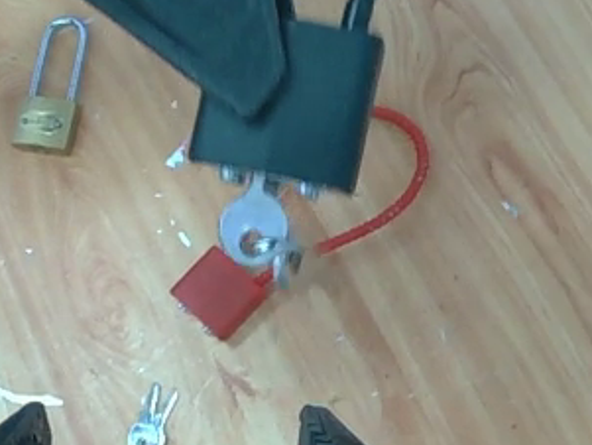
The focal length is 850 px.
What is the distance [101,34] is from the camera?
17.52 inches

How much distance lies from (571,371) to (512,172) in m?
0.095

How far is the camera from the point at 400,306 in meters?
0.393

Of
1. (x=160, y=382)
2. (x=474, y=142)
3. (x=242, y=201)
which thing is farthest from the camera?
(x=474, y=142)

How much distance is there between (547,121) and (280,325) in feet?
0.516

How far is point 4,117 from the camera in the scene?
0.435 m

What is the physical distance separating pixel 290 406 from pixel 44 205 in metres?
0.159

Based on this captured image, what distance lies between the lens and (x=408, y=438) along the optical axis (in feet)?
1.229

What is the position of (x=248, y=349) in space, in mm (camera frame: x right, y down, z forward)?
(-23, 59, 391)

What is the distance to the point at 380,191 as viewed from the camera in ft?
1.344

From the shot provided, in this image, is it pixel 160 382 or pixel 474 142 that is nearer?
pixel 160 382

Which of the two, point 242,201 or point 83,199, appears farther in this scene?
point 83,199

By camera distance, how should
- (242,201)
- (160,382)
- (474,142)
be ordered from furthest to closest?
(474,142)
(160,382)
(242,201)

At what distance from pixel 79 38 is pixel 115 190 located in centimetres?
8.7

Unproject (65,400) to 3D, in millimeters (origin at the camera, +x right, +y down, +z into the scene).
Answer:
(-110, 85, 389)

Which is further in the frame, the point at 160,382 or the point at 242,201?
the point at 160,382

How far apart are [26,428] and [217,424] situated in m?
0.264

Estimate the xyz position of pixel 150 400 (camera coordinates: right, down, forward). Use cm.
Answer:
(-6.8, 8.3, 38.5)

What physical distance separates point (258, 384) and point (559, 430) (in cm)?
13.3

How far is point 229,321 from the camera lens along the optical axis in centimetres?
37.6

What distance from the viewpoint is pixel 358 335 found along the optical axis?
0.390m

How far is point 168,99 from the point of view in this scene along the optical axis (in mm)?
431

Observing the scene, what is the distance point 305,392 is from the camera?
0.383 metres
